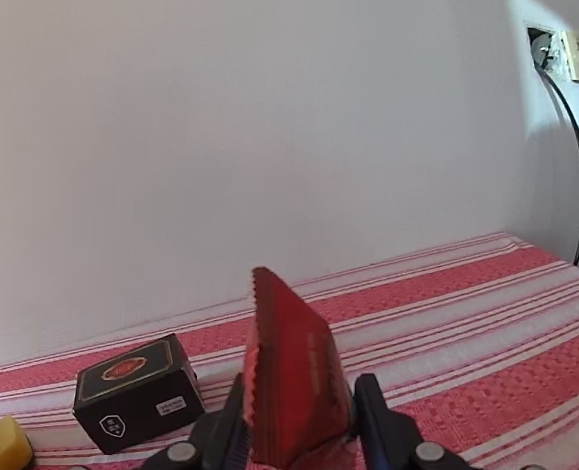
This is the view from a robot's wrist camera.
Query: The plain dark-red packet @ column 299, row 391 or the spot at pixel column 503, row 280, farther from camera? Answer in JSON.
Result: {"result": "spot at pixel column 503, row 280"}
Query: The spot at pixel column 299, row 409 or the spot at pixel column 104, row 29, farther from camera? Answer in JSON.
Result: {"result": "spot at pixel column 104, row 29"}
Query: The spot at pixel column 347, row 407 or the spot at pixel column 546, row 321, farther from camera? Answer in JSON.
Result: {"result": "spot at pixel column 546, row 321"}
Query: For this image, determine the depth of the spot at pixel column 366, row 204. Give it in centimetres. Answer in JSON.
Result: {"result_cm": 43.6}
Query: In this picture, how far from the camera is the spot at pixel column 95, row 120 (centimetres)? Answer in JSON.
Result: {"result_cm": 36.3}
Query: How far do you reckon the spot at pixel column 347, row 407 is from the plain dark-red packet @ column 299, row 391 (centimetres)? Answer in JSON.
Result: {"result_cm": 1.9}
